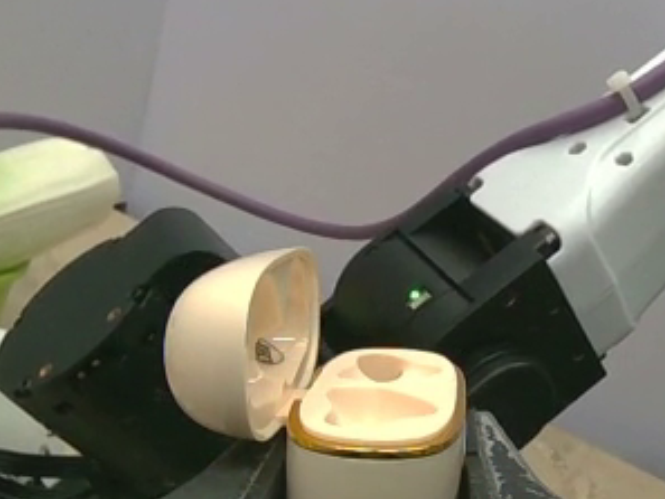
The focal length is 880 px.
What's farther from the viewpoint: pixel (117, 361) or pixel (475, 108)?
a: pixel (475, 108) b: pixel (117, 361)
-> a
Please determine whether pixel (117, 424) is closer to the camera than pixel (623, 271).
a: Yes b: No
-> a
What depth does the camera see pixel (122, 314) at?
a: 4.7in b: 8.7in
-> b
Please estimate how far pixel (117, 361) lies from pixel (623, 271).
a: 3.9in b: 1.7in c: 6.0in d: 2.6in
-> c
